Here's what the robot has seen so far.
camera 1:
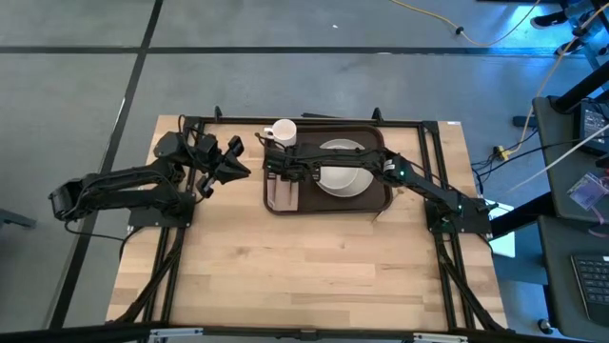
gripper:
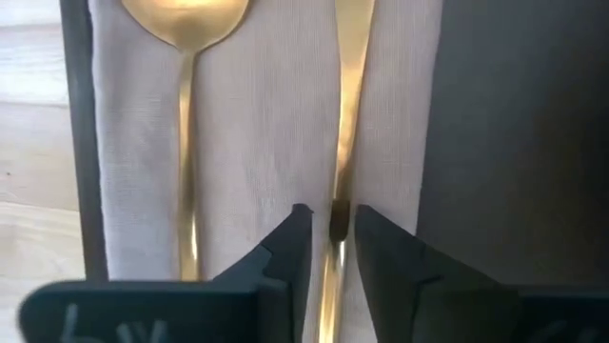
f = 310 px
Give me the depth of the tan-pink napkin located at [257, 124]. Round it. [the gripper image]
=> 12 centimetres
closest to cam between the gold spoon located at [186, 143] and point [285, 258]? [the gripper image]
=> Point [285, 258]
